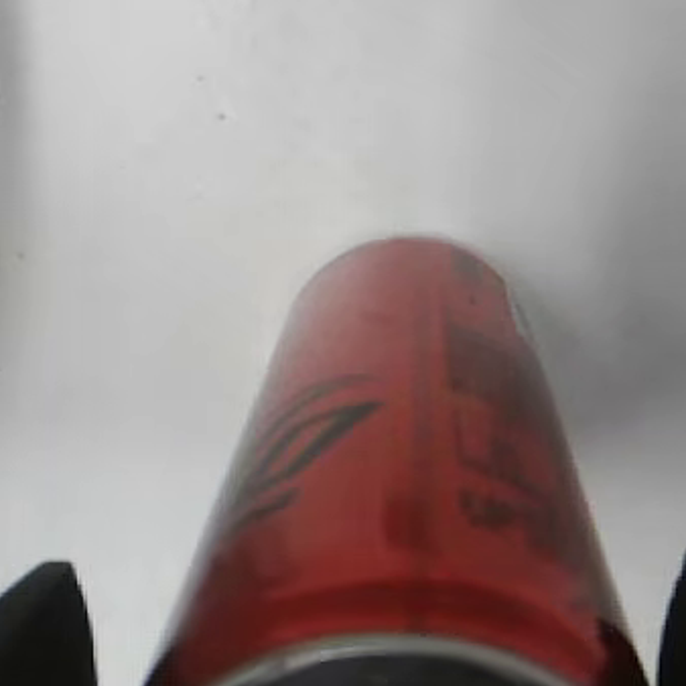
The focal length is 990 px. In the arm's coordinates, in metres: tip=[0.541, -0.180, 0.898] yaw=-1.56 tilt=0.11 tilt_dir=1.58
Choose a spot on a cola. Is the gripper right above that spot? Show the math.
Cola: at (396, 488)
Going straight down, the gripper lands at: (380, 638)
Offset right in the picture ≈ 0.002 m
Offset up in the picture ≈ 0.024 m
Picture right, in the arm's axes = (cos(yaw), sin(yaw)) = (cos(-1.56), sin(-1.56)) = (0.011, -1.000)
Picture up, in the arm's axes = (-sin(yaw), cos(yaw)) = (1.000, 0.011)
Move = offset right * picture right + offset up * picture up = 0.002 * (0.011, -1.000) + 0.024 * (1.000, 0.011) = (0.024, -0.002) m
Target = tip + move = (0.541, -0.180) + (0.024, -0.002) = (0.565, -0.182) m
Length of the move = sqrt(0.024^2 + (-0.002)^2) = 0.024 m
Lined up (within 0.02 m)? 0.024 >= 0.02, so no
